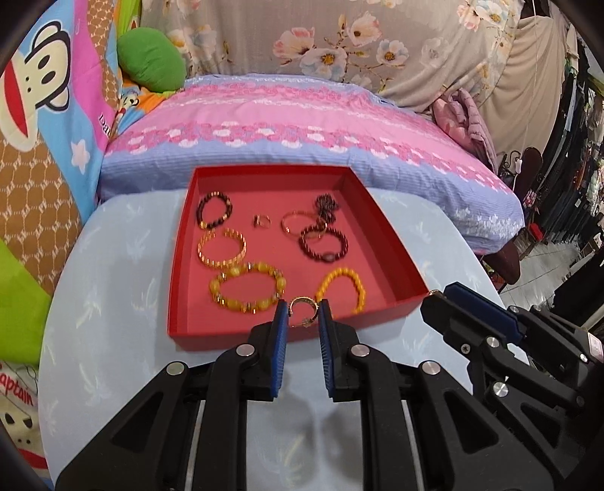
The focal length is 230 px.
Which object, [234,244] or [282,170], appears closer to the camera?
[234,244]

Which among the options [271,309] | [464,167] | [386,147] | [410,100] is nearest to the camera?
[271,309]

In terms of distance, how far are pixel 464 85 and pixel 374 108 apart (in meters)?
0.585

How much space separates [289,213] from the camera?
12.77 inches

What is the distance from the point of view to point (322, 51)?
0.788 metres

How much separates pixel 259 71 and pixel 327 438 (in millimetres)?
1227

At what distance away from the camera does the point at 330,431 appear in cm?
15.3

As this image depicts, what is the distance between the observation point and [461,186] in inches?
18.78

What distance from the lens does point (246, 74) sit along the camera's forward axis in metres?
0.850

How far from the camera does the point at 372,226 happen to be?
30.4 cm

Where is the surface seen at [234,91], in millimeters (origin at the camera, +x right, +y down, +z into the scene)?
(-234, -536, 656)

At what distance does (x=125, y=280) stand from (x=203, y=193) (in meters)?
0.173

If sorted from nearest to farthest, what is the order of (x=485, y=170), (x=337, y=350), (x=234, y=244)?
(x=337, y=350) → (x=234, y=244) → (x=485, y=170)

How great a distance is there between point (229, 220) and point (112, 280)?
177mm

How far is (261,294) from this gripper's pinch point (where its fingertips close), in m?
0.115

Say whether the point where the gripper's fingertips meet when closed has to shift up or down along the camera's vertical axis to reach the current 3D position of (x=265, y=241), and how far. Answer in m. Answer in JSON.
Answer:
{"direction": "up", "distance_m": 0.039}

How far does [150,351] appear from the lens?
171 mm

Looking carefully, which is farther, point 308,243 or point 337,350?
point 308,243

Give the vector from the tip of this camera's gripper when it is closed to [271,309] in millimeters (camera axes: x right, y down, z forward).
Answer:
(-31, 30, 96)

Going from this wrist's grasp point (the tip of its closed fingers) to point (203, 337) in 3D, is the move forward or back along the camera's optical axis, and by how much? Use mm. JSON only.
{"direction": "forward", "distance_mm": 25}

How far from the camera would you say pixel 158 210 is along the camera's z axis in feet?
0.968

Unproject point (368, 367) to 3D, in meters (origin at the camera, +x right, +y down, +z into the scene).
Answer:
(0.022, 0.041, 0.068)

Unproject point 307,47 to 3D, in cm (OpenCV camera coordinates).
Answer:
(2.6, -89.3, 76.7)

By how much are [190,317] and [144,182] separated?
0.293 meters

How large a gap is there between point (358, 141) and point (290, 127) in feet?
0.511

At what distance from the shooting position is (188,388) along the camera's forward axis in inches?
2.43
